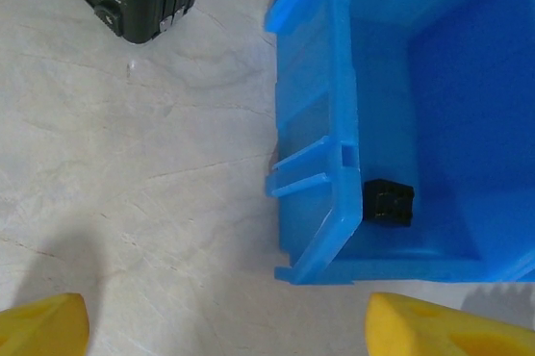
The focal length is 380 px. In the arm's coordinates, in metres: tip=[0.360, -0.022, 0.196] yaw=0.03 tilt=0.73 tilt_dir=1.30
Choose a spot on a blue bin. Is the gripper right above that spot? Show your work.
Blue bin: at (406, 38)
Where the gripper would land: (158, 281)
Offset right in the image ≈ 0.216 m
Offset up in the image ≈ 0.211 m
Image right, in the arm's axes = (cos(yaw), sin(yaw)) = (cos(0.03), sin(0.03)) = (1.000, 0.030)
Image up, in the arm's axes = (-sin(yaw), cos(yaw)) = (-0.030, 1.000)
Move = offset right × image right + offset up × image up = 0.216 × (1.000, 0.030) + 0.211 × (-0.030, 1.000) = (0.210, 0.217) m
New position = tip + move = (0.360, -0.022) + (0.210, 0.217) = (0.570, 0.195) m
Distance to move = √(0.210² + 0.217²) = 0.302 m
Lined up (within 0.02 m)? 0.302 ≥ 0.02, so no
